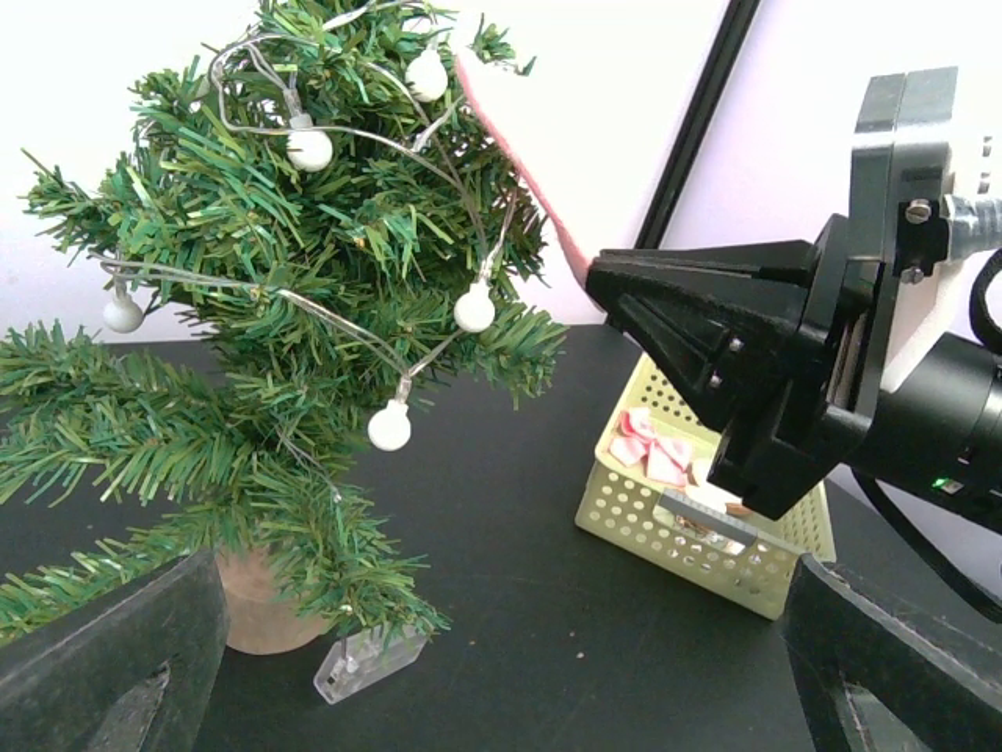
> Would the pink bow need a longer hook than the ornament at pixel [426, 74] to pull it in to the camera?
yes
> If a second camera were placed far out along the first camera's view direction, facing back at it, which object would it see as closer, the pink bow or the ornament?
the pink bow
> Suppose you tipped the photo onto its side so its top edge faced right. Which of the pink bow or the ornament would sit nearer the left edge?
the pink bow
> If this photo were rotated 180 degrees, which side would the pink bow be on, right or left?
left
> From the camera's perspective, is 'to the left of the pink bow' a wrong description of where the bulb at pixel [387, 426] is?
no
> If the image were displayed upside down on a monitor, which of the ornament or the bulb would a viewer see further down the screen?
the ornament
